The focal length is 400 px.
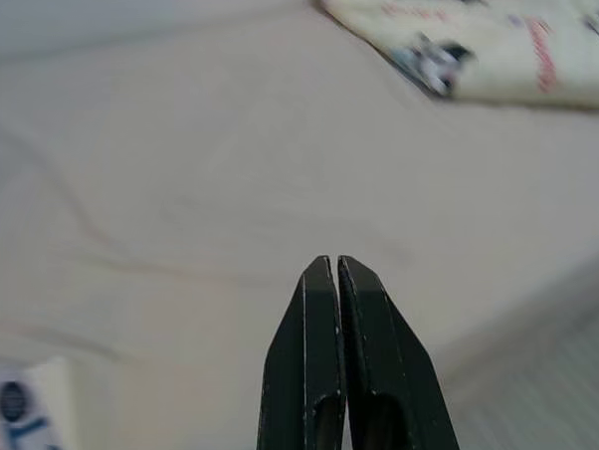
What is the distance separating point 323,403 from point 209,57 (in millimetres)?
856

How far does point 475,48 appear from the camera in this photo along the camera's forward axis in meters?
0.73

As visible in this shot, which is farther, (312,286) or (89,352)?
(89,352)

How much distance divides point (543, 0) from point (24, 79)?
110.4cm

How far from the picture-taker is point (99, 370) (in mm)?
403

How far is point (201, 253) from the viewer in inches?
19.33

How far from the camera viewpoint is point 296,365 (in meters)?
0.07

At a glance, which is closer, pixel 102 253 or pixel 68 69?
pixel 102 253

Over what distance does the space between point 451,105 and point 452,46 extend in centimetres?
12.2

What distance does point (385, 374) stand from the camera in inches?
2.74

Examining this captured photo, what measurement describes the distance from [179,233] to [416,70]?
518 millimetres

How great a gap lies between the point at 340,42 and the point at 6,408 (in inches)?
31.85

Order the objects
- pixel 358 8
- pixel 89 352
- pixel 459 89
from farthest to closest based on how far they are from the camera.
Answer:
1. pixel 358 8
2. pixel 459 89
3. pixel 89 352

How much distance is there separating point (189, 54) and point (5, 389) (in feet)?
2.19

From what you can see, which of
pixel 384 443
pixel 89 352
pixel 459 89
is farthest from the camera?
pixel 459 89

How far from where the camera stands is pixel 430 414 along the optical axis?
67mm

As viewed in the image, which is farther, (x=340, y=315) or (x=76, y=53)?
(x=76, y=53)

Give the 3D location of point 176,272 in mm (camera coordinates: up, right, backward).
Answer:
(-55, -143, -475)

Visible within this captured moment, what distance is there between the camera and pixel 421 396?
2.72 inches

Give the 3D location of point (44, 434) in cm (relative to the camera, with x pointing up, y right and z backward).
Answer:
(-18.4, -22.4, -36.3)

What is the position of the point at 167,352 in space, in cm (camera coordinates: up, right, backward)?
(-12.9, -13.3, -41.5)

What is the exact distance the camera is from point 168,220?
0.52 meters

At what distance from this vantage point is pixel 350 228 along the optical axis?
0.51 metres
